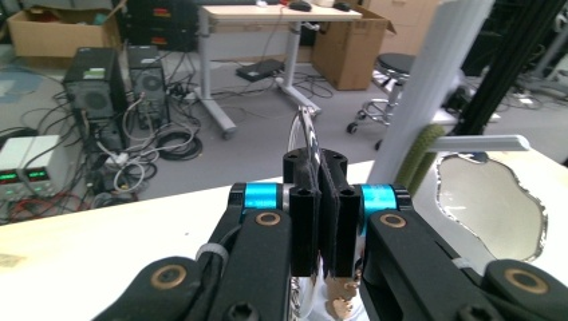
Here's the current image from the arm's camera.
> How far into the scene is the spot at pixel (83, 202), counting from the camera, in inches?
44.4
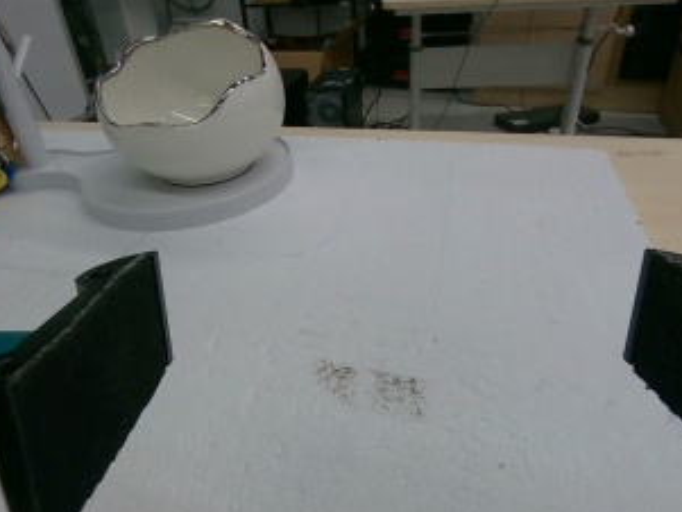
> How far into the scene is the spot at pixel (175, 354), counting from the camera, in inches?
9.6
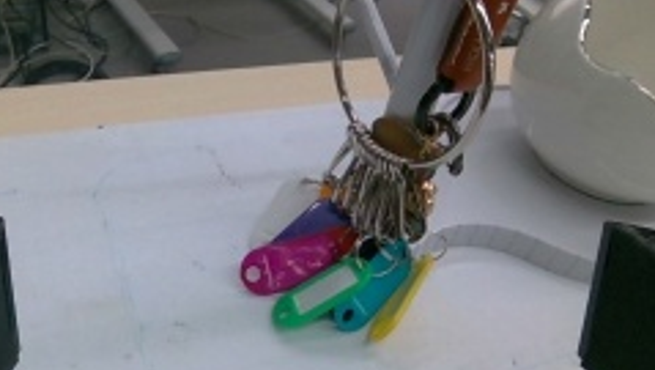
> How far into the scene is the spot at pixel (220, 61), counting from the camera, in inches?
65.9
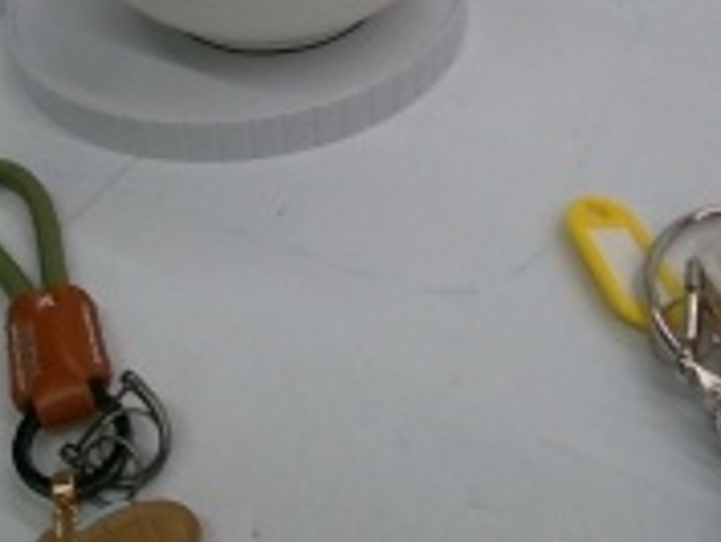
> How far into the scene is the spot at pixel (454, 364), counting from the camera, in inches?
8.8
